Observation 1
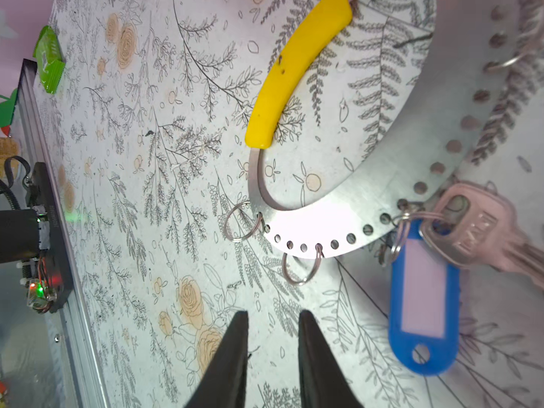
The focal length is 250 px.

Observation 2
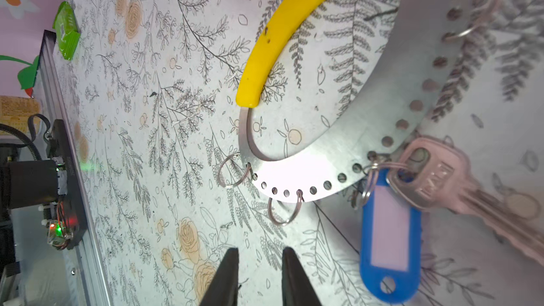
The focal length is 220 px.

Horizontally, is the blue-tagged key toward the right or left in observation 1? Right
